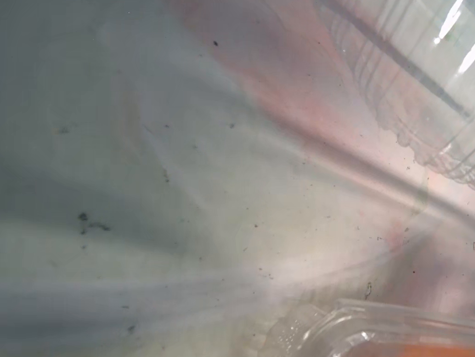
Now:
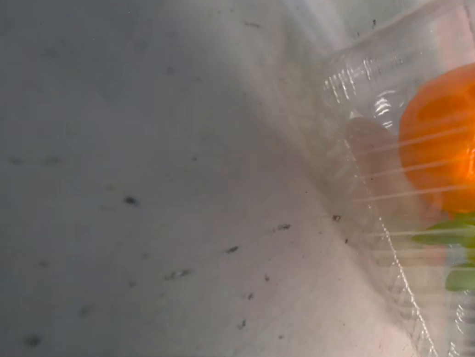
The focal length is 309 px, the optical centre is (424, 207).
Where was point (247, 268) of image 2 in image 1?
out of view
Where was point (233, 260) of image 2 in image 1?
out of view
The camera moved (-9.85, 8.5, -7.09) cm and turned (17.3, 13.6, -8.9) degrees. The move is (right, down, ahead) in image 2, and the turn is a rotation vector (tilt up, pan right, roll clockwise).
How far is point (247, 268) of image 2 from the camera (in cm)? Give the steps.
In image 1: out of view, so can't triangulate
Depth by eye ~ 8.7 cm
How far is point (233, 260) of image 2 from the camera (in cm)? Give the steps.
In image 1: out of view, so can't triangulate
Depth by eye ~ 8.3 cm
